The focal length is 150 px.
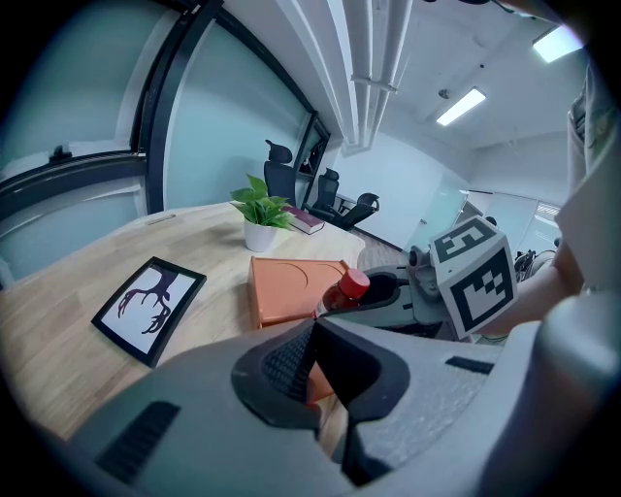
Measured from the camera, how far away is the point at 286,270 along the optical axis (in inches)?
11.97

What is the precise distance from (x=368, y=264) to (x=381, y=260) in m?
0.530

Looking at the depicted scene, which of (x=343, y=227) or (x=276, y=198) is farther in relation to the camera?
(x=343, y=227)

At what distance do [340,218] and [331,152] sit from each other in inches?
69.72

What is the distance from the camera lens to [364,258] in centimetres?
248.6

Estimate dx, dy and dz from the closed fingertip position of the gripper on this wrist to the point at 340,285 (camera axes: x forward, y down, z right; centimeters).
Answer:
(4.9, -1.1, 2.3)

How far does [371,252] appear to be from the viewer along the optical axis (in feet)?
9.199

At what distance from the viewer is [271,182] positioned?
3.236ft

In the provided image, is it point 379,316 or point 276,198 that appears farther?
point 276,198

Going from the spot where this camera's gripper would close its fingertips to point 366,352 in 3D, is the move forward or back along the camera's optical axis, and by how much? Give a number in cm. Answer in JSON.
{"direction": "back", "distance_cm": 5.3}

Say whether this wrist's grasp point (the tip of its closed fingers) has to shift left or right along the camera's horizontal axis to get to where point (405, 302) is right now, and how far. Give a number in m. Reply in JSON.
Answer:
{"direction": "right", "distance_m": 0.080}

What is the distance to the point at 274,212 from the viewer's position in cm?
40.1

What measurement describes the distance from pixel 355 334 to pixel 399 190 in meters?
3.804

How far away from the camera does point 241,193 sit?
339mm

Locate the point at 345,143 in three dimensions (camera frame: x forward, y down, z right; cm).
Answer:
(264.0, -219.5, 70.1)

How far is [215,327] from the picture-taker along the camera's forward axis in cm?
21.0

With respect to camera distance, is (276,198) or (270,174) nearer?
(276,198)

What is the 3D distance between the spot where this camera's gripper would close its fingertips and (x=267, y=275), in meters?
0.186

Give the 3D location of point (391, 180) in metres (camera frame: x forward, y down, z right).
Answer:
(2.968, -1.573, 1.828)

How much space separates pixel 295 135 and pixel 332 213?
3.700ft

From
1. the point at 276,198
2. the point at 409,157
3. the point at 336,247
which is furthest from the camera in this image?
the point at 409,157

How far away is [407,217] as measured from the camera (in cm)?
313.8

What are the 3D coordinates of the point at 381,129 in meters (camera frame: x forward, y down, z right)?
(2.633, -2.725, 1.594)

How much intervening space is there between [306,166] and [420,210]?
280.8 cm

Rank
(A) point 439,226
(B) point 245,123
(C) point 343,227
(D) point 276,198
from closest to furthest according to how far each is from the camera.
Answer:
(D) point 276,198 → (B) point 245,123 → (C) point 343,227 → (A) point 439,226

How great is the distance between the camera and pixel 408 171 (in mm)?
2784

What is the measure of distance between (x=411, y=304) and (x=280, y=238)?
0.493 metres
